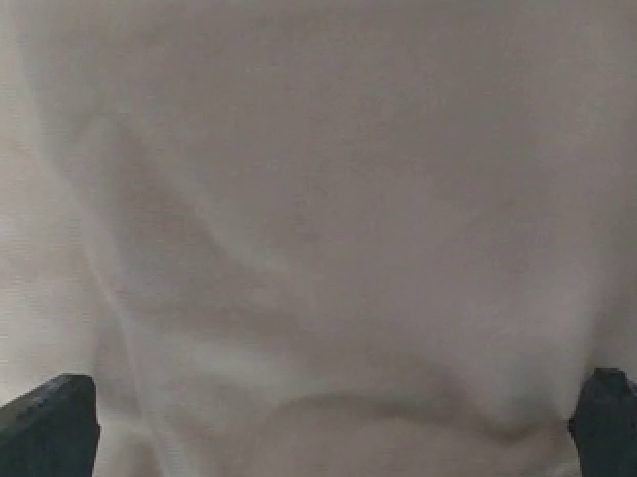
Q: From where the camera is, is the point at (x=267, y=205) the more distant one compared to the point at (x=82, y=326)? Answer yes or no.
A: No.
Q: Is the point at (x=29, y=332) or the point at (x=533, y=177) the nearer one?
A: The point at (x=533, y=177).
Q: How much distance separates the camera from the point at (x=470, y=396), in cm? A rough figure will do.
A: Approximately 15 cm.
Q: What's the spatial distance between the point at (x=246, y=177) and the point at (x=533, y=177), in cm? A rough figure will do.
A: Approximately 5 cm.
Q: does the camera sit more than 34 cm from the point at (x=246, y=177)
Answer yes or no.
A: No.
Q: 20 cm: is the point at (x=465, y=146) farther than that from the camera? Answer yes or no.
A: No.
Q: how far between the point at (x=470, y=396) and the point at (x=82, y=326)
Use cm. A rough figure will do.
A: Approximately 8 cm.
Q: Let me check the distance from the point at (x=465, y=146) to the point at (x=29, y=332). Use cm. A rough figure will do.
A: Approximately 10 cm.
